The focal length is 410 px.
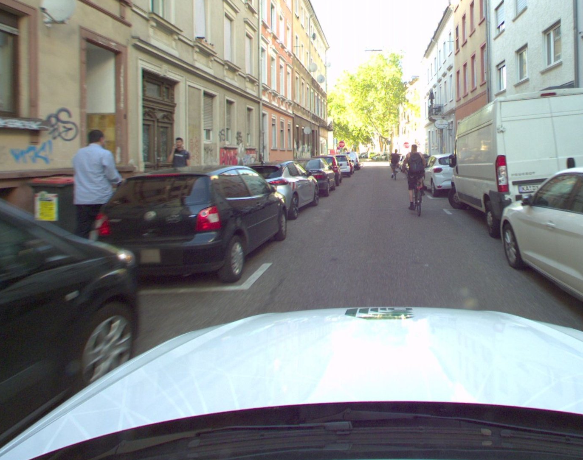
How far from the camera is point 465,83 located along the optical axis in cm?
2391

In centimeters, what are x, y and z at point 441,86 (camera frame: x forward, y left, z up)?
(3252, -1295, 1207)

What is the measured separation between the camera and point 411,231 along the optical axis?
797 centimetres

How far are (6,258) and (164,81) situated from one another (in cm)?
1119

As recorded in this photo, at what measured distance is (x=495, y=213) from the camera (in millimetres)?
6702

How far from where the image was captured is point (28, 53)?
7810 mm

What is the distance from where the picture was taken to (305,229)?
28.9 ft

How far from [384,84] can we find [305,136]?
3981cm

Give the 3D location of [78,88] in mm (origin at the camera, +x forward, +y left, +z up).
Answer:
(9009, 4222, 2882)

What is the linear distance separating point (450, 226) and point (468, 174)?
1301mm

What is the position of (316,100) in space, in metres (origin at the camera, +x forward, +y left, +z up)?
(41.19, -2.62, 13.02)

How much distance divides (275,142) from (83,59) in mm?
16595

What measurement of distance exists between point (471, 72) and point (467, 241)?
62.7 feet

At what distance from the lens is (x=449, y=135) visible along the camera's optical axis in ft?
100

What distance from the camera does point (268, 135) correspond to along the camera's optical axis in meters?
23.3

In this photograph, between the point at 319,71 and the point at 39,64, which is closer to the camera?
the point at 39,64

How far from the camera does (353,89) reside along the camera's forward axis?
7152cm

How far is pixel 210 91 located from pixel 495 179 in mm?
11685

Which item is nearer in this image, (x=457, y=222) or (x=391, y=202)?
(x=457, y=222)

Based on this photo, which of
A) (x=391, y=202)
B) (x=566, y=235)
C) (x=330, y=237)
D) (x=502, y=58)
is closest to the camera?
(x=566, y=235)

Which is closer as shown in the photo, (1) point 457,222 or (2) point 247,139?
(1) point 457,222

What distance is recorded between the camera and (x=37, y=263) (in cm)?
256

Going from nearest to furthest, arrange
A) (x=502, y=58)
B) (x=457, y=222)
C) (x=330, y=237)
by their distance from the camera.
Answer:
(x=330, y=237) < (x=457, y=222) < (x=502, y=58)
